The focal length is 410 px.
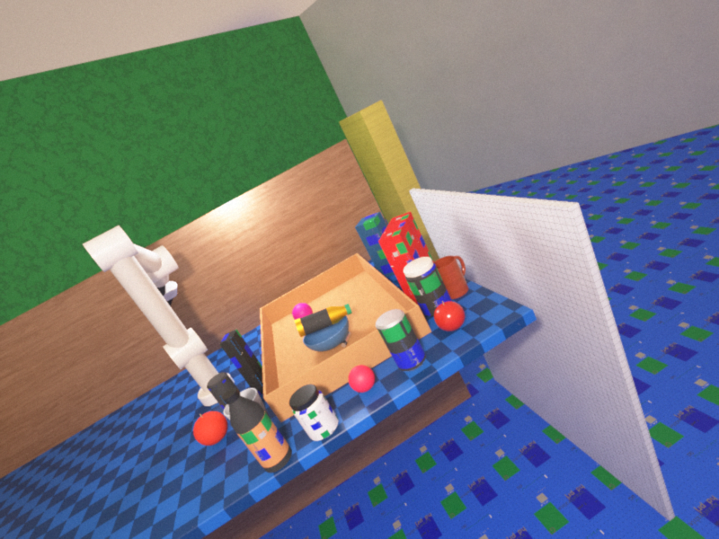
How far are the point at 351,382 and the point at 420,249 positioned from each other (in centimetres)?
43.3

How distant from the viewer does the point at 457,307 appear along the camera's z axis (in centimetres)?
90.7

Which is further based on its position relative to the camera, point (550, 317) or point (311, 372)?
point (550, 317)

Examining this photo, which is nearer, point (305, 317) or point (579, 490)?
point (305, 317)

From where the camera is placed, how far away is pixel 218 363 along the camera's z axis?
1409 mm

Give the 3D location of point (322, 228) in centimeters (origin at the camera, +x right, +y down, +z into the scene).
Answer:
(-13.9, -15.2, 153.8)

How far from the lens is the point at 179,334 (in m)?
1.098

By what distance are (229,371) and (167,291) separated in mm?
316

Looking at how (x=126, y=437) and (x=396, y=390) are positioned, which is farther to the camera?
(x=126, y=437)

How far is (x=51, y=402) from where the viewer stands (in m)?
1.413

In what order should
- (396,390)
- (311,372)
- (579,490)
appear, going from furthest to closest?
(579,490) → (311,372) → (396,390)

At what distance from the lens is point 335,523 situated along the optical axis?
1.643 meters

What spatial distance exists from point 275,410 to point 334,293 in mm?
602

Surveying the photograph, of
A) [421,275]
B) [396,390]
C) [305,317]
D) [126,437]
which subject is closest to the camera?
[396,390]

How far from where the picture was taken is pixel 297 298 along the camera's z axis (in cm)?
148.9

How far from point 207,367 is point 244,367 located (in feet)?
0.553

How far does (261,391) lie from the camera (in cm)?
107.8

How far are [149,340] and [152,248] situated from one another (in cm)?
32.8

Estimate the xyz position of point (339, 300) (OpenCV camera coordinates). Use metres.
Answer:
(-0.068, 0.104, 1.391)

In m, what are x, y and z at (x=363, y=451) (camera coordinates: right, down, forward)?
(0.018, 0.794, 1.805)

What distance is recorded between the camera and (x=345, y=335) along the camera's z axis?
3.587 feet

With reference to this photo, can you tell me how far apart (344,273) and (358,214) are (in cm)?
23.5

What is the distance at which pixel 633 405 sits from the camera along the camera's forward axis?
1.001 metres
